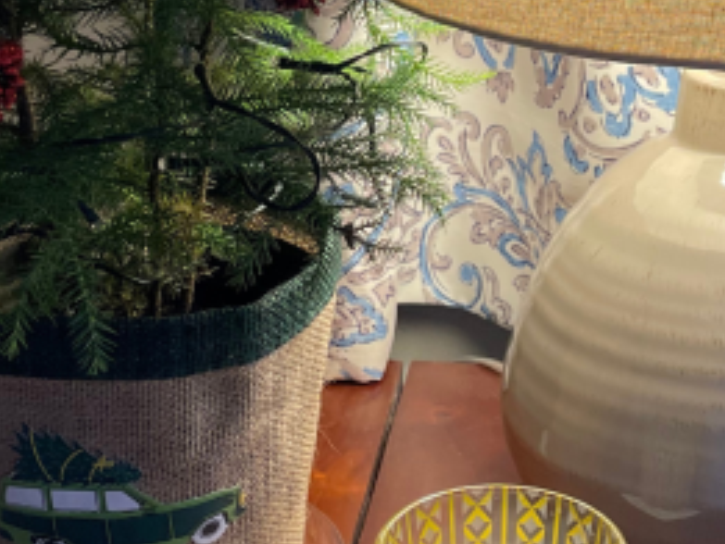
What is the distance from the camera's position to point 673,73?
1034mm

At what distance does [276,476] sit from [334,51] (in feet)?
0.73

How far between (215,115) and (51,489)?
19 centimetres

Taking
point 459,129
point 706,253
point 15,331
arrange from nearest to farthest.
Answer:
point 15,331 < point 706,253 < point 459,129

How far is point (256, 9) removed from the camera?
0.81 meters

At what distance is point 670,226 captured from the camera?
0.79m

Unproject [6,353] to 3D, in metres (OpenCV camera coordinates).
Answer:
(-0.15, 0.03, 0.67)

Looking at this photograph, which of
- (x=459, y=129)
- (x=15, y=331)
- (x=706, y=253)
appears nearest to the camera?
(x=15, y=331)

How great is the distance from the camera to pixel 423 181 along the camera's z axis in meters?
0.80

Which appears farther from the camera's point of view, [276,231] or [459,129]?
[459,129]

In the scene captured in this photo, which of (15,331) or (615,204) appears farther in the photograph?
(615,204)

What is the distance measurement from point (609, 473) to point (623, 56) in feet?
0.80

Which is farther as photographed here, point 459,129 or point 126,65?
point 459,129

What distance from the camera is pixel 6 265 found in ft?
2.50

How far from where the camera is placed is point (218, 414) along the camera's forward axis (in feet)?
2.33

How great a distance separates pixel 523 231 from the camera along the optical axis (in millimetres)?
1165

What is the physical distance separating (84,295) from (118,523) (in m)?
0.13

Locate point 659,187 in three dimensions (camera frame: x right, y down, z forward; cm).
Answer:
(16, -5, 81)

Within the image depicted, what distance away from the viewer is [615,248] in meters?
0.81

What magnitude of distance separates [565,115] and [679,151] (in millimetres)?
267

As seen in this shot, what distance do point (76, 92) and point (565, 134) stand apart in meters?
0.46

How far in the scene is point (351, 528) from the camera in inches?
37.9

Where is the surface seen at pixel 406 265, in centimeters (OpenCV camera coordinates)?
(4, -1, 119)
